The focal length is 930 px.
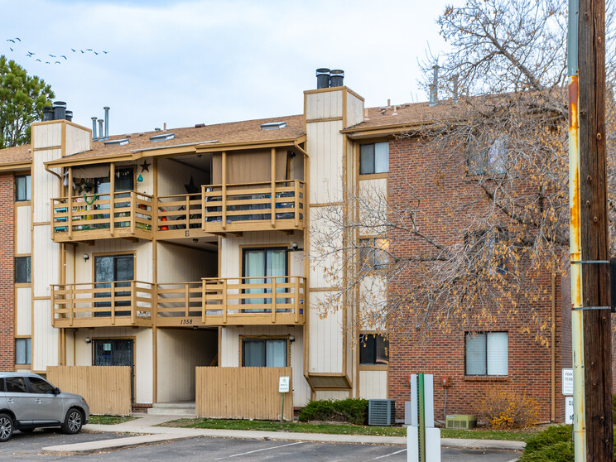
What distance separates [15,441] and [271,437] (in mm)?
6272

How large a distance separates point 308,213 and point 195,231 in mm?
4215

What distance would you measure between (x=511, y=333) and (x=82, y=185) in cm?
1529

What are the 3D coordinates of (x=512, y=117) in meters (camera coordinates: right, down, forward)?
(4.48, -2.47, 20.83)

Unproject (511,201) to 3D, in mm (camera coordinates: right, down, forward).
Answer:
(4333, -623, 20235)

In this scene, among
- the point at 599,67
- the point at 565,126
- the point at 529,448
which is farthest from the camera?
the point at 565,126

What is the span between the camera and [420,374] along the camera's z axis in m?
8.80

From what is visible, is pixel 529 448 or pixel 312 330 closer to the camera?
pixel 529 448

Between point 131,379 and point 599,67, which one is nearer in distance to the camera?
point 599,67

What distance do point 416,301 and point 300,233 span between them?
7.75 m

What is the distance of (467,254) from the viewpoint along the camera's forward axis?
68.2 feet

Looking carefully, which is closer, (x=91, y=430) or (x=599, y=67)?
(x=599, y=67)

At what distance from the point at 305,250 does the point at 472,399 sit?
260 inches

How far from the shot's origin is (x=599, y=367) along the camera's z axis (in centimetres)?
895

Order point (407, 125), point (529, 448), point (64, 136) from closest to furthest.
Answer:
point (529, 448), point (407, 125), point (64, 136)

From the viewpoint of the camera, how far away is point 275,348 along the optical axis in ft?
95.7

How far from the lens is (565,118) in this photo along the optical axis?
20.9 m

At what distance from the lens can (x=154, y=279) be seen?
30721mm

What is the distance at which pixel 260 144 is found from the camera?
28641 millimetres

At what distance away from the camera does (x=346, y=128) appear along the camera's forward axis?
28.3 metres

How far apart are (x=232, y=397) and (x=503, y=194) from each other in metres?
11.3

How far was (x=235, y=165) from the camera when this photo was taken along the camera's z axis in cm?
2930

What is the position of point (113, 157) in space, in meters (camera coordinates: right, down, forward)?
(-6.41, -2.43, 30.58)
